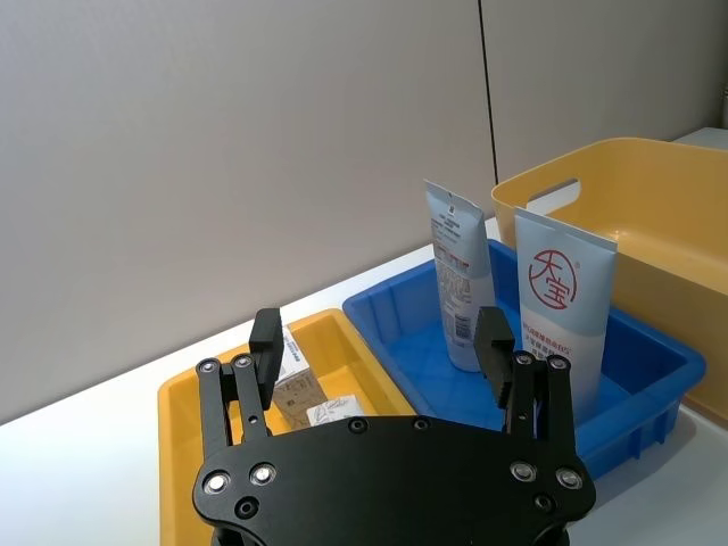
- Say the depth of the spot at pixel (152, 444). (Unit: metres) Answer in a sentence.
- The spot at pixel (152, 444) appears at a camera distance of 0.431 metres.
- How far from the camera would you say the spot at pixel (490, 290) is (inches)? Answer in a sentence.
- The camera is separated from the spot at pixel (490, 290) by 14.5 inches.
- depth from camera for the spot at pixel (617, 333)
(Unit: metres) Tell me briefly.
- The depth of the spot at pixel (617, 333) is 0.352 metres.
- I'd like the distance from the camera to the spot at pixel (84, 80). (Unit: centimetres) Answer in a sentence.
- The distance from the camera to the spot at pixel (84, 80) is 37.5 centimetres.
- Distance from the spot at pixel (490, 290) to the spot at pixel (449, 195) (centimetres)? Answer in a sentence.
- As the crow flies, the spot at pixel (449, 195) to the spot at pixel (490, 290) is 9.2 centimetres.
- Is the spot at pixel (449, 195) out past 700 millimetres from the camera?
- No
